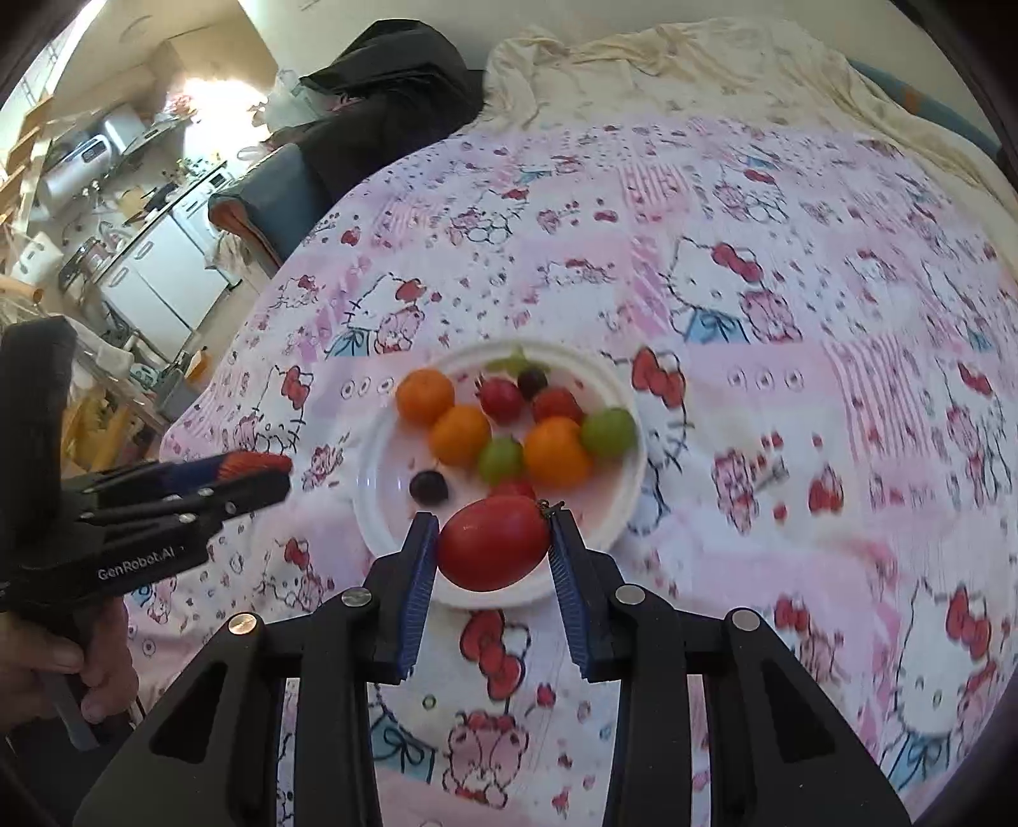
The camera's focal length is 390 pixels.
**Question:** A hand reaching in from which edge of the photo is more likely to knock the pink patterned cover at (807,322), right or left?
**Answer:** right

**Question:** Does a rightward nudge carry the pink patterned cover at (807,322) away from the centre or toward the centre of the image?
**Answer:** away from the centre

